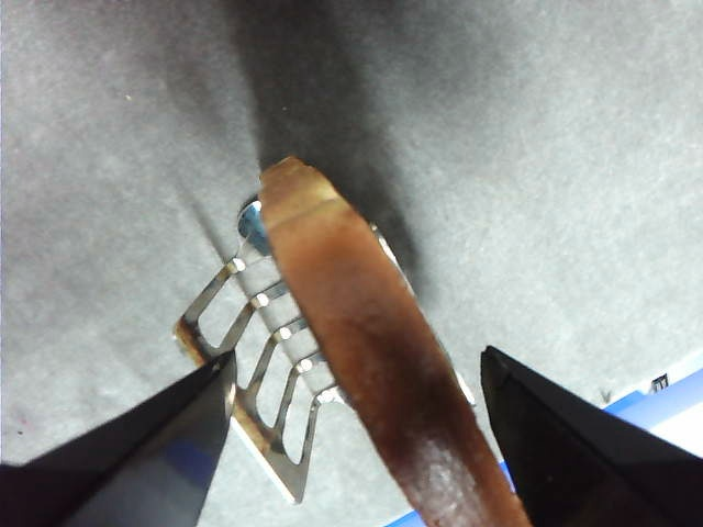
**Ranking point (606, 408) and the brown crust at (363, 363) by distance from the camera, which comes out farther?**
I'd go with point (606, 408).

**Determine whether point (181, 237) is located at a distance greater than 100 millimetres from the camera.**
Yes

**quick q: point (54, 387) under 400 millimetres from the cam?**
Yes

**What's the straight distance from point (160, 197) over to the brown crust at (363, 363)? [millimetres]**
142 millimetres or so.

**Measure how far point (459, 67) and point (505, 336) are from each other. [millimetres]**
Around 125 millimetres, point to point.

